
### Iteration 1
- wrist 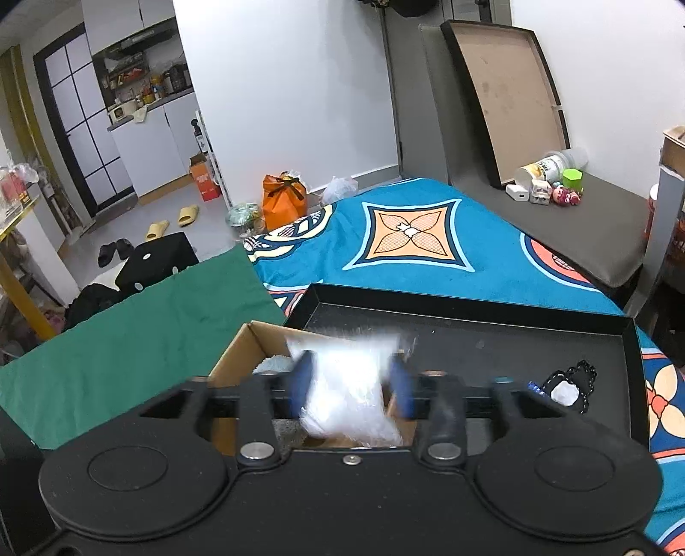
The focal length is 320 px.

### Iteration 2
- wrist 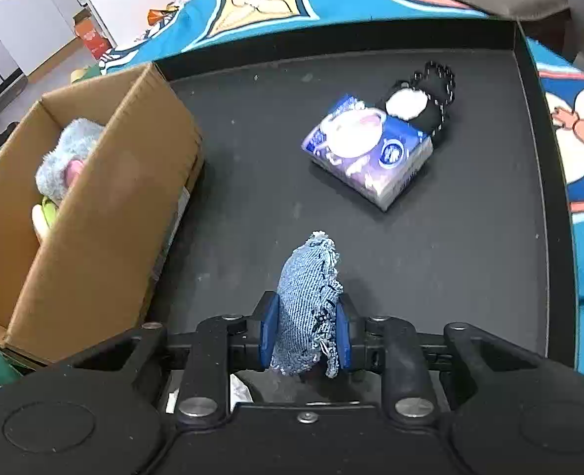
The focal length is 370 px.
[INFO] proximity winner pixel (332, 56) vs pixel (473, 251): pixel (473, 251)
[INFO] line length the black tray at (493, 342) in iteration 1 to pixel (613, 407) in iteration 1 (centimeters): 16.8
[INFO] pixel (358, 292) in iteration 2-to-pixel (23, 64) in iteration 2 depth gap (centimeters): 176.6
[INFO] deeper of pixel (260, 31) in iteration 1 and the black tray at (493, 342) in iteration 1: pixel (260, 31) in iteration 1
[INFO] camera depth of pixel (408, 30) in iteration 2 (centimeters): 27.4
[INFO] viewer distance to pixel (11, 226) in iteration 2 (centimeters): 25.7
